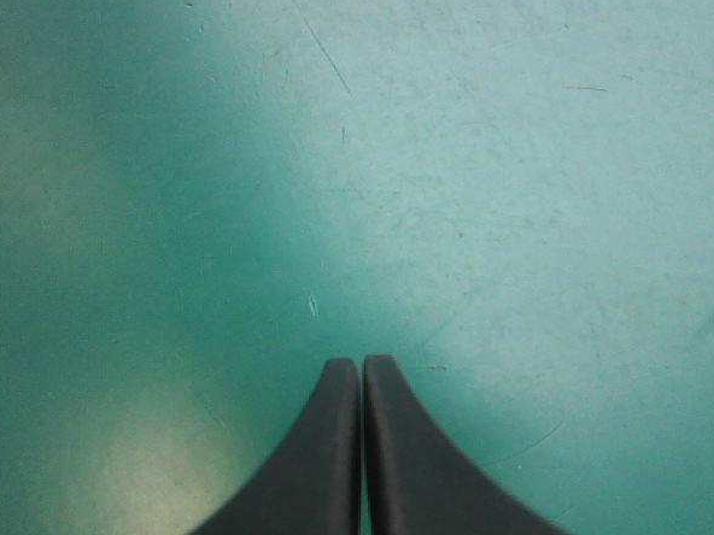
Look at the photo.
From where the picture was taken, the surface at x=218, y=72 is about 244 millimetres away.
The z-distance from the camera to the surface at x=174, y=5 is 250 millimetres.
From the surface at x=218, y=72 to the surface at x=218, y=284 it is 88 millimetres.
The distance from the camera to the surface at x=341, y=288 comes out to 228 millimetres.
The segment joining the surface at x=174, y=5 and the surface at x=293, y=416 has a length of 177 millimetres.
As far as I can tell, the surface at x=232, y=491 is 220 millimetres from the camera.
